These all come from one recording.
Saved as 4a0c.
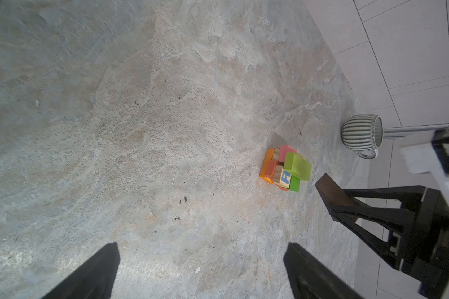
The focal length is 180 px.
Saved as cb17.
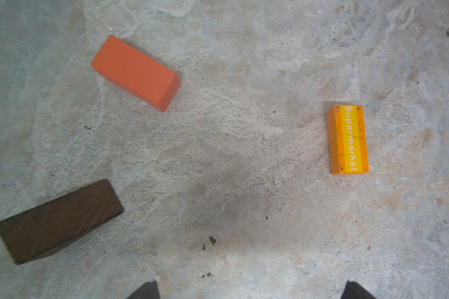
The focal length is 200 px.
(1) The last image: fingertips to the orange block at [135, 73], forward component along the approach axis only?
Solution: 11.8 centimetres.
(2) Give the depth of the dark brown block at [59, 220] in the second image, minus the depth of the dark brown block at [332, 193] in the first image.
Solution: -14.2 centimetres.
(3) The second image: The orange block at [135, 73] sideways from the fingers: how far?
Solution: 9.0 centimetres to the left.
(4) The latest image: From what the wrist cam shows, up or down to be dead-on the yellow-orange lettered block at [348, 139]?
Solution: Up.
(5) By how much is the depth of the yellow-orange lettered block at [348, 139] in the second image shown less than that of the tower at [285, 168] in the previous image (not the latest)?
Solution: 13.1 centimetres.
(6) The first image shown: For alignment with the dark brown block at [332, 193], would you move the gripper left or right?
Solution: Right.
